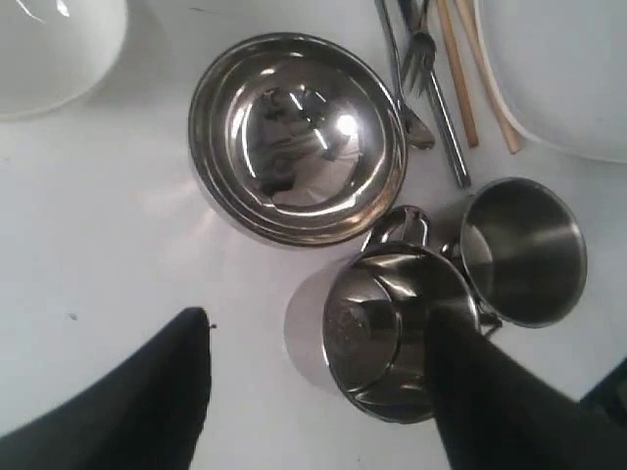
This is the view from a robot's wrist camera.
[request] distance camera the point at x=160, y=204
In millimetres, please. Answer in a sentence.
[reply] The point at x=160, y=204 sits about 277 millimetres away.
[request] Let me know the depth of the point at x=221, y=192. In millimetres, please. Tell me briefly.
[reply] About 233 millimetres.
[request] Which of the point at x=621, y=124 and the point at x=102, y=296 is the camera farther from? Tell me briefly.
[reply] The point at x=621, y=124, I'd say.
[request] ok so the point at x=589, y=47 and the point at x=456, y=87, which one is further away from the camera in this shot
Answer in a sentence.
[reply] The point at x=589, y=47 is further.
